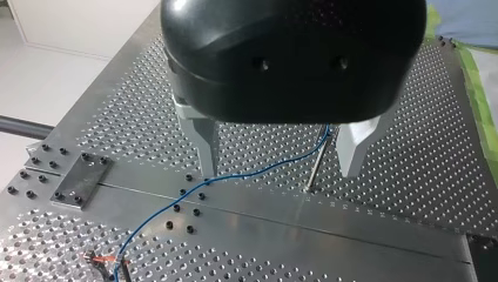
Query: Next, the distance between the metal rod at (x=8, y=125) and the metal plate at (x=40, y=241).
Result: 29.3 centimeters
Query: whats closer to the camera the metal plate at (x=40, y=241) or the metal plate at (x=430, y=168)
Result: the metal plate at (x=40, y=241)
